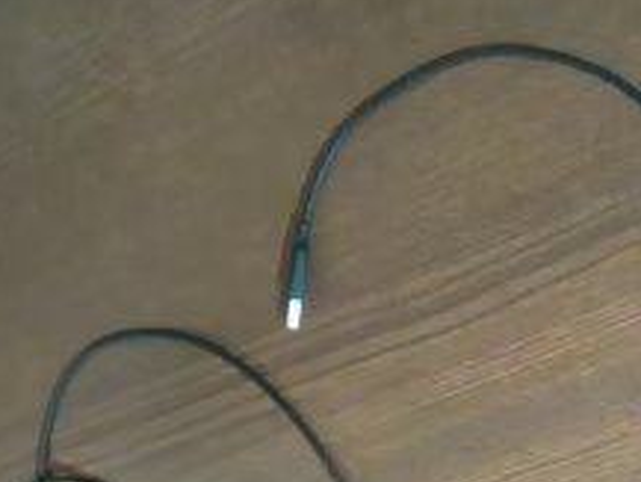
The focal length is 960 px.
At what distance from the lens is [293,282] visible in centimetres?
45.6

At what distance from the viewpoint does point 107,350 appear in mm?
504

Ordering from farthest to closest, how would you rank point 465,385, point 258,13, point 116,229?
point 116,229, point 258,13, point 465,385

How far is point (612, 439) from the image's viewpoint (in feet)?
1.336

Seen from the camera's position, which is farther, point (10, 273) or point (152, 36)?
point (10, 273)

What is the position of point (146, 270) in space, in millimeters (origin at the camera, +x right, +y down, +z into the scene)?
(-87, 15, 492)

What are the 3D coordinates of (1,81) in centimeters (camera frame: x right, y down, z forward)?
(-16.6, -8.3, 52.0)

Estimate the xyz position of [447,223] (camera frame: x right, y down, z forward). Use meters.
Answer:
(0.058, -0.008, 0.430)

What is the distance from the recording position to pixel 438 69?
428 mm

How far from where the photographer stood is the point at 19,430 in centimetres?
52.9

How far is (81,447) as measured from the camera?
514 millimetres

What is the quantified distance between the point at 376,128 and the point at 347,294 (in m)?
0.078

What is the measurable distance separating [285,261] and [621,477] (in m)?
0.184

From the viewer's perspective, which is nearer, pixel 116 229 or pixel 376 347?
pixel 376 347

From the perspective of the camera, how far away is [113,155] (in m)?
0.496

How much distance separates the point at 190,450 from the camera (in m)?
0.489

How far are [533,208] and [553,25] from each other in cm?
7.9

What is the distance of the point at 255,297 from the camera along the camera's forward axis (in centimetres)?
46.9

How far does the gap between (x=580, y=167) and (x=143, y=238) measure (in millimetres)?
220

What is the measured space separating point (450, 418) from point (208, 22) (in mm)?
221

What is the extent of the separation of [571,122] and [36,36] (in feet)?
0.912

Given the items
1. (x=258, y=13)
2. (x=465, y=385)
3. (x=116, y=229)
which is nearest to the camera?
(x=465, y=385)
